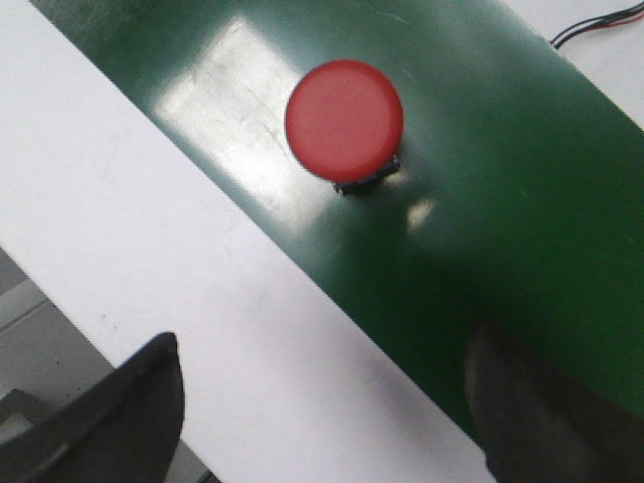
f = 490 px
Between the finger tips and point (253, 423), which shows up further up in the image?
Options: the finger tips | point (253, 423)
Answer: the finger tips
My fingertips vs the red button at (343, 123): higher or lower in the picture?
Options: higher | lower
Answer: lower
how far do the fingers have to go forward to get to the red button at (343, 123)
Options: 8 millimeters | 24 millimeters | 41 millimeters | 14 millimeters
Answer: 41 millimeters
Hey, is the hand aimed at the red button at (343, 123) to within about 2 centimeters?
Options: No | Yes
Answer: No
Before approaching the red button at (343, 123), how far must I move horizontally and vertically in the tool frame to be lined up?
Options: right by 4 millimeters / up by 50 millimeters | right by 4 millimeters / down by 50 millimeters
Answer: right by 4 millimeters / up by 50 millimeters
